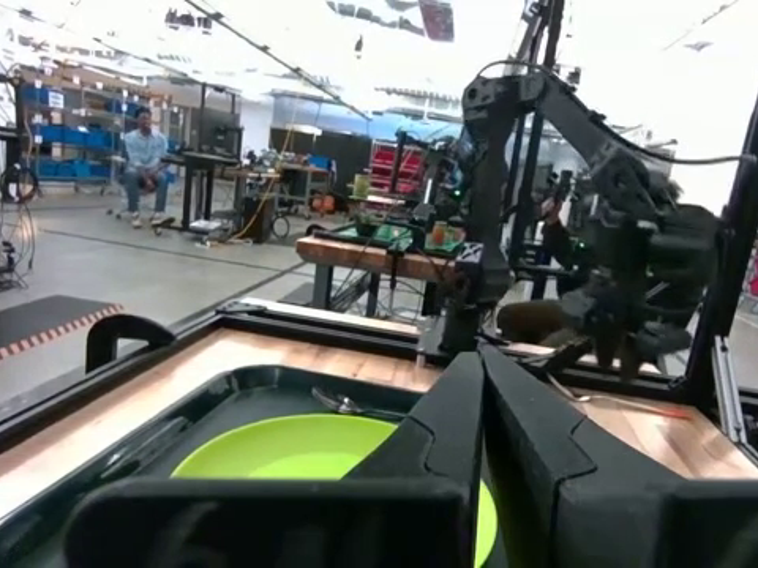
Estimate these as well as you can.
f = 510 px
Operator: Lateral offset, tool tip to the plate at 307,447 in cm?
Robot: 13.5 left
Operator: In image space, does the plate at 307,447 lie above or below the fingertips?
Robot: below
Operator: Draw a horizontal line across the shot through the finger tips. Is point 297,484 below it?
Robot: yes
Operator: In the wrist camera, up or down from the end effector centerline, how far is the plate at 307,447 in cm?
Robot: 24.7 down
